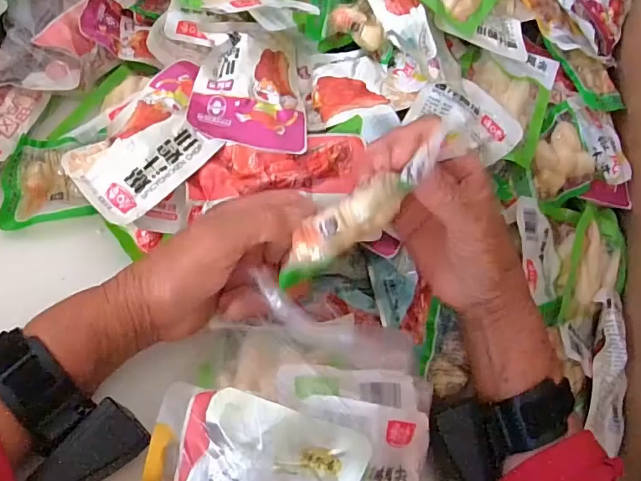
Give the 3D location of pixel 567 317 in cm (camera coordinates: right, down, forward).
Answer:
(19.8, 5.2, 37.0)

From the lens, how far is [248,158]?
13.54 inches

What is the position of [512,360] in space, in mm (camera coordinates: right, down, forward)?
(122, 69, 300)

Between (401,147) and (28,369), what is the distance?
23.3 centimetres

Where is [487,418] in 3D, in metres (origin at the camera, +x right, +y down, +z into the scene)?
(0.108, 0.105, 0.297)

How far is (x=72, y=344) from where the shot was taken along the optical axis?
0.781 feet

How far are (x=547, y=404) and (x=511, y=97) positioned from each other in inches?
9.26

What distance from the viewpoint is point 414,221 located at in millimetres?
330

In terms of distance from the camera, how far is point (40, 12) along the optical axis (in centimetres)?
35.5

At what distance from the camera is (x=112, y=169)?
0.32 meters

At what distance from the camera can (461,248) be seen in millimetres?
289

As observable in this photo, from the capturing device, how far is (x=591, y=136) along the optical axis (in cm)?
39.6

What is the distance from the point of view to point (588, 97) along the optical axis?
1.322 ft

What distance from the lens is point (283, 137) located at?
1.137 feet
